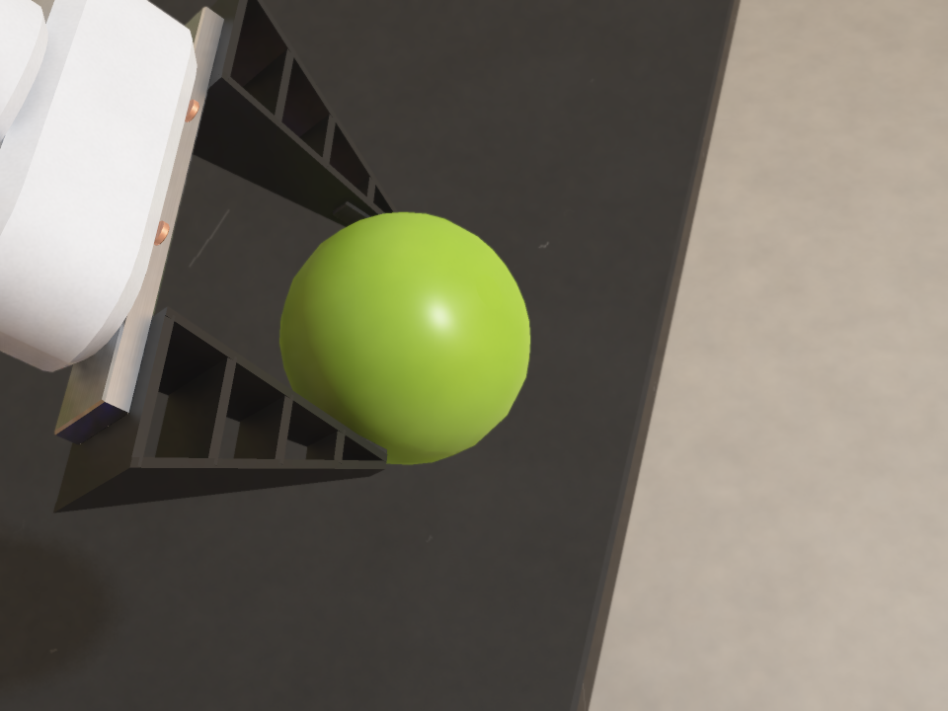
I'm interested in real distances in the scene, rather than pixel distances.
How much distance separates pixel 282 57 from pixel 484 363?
0.301 ft

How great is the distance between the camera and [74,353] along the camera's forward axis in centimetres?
22.5

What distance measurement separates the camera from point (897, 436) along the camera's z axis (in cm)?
131.7

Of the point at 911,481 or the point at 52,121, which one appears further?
the point at 911,481

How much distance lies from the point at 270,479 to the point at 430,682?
0.193m

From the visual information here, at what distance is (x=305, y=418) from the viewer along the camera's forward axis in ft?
0.854

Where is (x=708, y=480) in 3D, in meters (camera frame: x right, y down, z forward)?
(0.254, 0.135, 1.302)

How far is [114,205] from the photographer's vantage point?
226mm

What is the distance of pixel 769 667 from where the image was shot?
3.715 ft

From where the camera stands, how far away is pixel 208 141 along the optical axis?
285 mm

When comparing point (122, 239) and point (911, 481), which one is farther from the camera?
point (911, 481)

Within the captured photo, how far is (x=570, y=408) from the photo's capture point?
1.668 feet

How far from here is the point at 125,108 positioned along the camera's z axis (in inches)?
9.34

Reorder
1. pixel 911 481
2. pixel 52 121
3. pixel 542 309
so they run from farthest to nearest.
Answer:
pixel 911 481 → pixel 542 309 → pixel 52 121

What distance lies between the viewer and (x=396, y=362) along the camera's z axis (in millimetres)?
263

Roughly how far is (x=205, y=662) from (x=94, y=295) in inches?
9.87

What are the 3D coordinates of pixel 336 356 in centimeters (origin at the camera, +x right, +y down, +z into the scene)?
(-3.1, 0.0, 26.6)

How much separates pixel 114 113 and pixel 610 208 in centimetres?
39.7

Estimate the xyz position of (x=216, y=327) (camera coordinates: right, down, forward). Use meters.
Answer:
(-0.122, -0.013, 0.571)

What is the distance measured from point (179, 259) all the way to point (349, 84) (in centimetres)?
17.3

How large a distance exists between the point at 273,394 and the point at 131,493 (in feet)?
0.122

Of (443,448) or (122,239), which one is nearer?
(122,239)

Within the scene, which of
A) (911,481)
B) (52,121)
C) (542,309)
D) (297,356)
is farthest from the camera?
(911,481)
